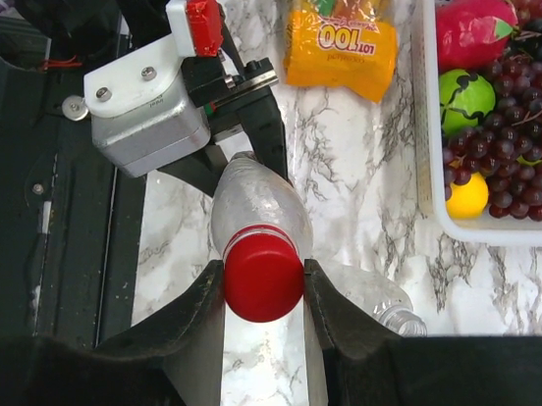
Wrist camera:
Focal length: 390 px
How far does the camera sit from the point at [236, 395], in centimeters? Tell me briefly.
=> Looking through the camera, the point at [236, 395] is about 43.9 centimeters away.
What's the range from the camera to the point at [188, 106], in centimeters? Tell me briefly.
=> The range from the camera to the point at [188, 106] is 15.0 centimeters.
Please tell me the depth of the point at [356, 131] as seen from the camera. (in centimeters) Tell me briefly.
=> In camera coordinates, the point at [356, 131] has a depth of 50.0 centimeters.
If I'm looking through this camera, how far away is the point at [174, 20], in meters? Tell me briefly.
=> The point at [174, 20] sits 0.137 meters from the camera.
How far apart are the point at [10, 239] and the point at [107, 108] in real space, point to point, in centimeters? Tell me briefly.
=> The real-world distance between the point at [10, 239] and the point at [107, 108] is approximately 36.2 centimeters.
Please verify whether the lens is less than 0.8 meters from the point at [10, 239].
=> yes
